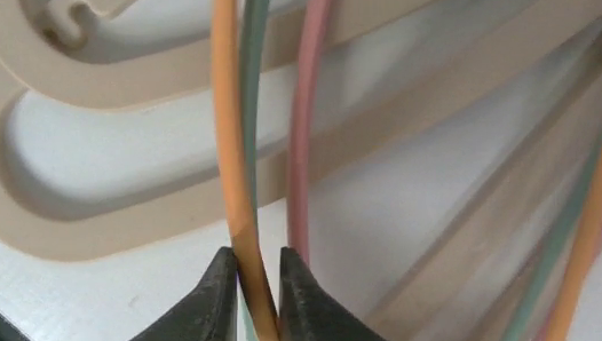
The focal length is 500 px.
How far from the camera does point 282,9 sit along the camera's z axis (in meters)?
0.166

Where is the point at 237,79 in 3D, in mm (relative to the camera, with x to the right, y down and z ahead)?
(-17, -24, 132)

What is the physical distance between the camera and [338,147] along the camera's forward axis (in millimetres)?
171

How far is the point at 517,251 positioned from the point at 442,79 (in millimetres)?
67

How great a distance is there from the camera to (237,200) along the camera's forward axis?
13.0 centimetres

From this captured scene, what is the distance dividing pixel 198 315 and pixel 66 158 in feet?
0.354

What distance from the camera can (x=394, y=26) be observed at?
17.0cm

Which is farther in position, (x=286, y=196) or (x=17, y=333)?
(x=17, y=333)

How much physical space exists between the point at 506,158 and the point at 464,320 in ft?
0.200

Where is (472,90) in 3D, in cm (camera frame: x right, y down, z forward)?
(5.6, -2.6, 16.8)

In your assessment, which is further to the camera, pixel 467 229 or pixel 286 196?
pixel 467 229

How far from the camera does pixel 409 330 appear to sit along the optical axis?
0.181 meters

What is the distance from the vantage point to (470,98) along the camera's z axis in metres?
0.168

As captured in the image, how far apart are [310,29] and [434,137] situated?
57mm

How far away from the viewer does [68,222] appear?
0.553ft

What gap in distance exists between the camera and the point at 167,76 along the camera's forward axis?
0.536 feet

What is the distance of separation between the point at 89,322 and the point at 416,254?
12.4cm

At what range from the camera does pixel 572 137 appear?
17.5cm

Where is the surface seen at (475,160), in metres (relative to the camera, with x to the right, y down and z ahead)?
(0.061, -0.003, 0.177)

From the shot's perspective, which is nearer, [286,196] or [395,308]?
[286,196]

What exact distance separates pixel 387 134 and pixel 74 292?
0.127 m
